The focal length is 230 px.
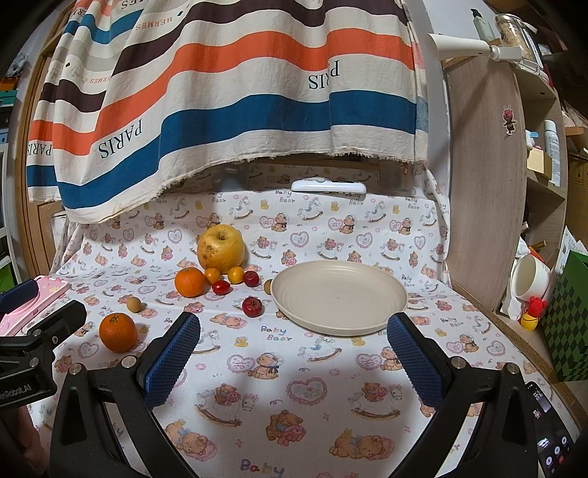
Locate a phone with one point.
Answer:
(551, 434)

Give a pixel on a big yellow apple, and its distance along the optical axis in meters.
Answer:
[221,252], 0.365 meters

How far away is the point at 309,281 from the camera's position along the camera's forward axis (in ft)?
1.19

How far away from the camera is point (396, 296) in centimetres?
30.4

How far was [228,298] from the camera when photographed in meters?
0.33

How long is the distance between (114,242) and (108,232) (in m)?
0.03

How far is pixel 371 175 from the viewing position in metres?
0.52

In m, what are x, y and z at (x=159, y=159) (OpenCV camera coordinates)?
(-0.214, -0.141, 0.295)

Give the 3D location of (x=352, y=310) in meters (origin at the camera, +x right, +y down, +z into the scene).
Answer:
(0.080, 0.085, 0.294)

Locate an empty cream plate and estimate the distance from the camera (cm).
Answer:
(340, 297), 32.4 cm

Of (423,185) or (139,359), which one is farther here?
(423,185)

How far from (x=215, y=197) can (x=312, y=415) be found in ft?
1.28

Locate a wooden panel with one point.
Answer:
[485, 184]

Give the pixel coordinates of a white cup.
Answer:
[531,275]

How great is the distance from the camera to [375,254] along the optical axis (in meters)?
0.44

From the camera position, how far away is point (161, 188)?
305 millimetres

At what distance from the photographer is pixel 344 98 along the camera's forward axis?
31.6 cm

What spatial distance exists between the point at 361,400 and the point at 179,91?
0.47 meters

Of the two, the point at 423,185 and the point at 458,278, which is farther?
the point at 423,185

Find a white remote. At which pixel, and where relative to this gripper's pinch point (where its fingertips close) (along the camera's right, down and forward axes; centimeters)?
(329, 186), offset (6.4, -14.8, 27.3)

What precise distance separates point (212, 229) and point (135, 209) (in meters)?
0.22

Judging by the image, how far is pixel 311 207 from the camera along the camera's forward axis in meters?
0.42
